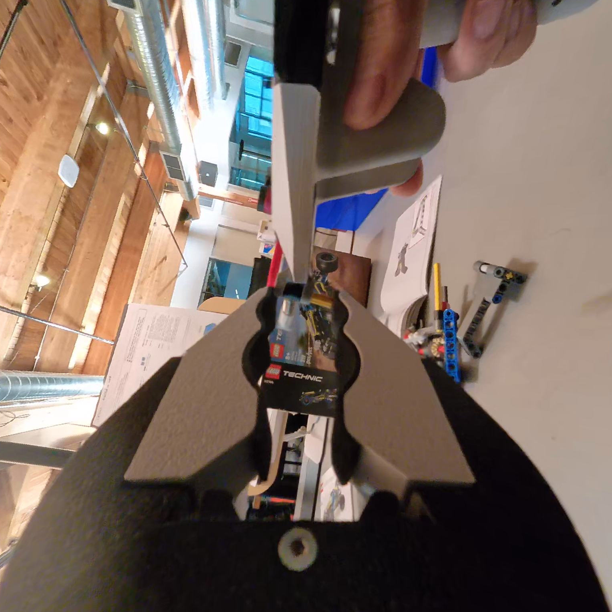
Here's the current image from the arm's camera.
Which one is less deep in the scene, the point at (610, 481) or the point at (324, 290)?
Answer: The point at (610, 481).
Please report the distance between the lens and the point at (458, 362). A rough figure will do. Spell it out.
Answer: Twenty-five centimetres.
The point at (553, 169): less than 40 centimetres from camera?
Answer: Yes.
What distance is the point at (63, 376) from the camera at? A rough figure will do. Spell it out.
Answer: Three hundred twenty-four centimetres.
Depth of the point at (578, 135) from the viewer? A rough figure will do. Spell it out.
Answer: Twenty centimetres.
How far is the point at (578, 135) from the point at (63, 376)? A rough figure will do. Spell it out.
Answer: Four hundred thirteen centimetres.
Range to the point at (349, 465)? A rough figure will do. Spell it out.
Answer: Seven centimetres.
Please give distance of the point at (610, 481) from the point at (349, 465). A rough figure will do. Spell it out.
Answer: Fourteen centimetres.
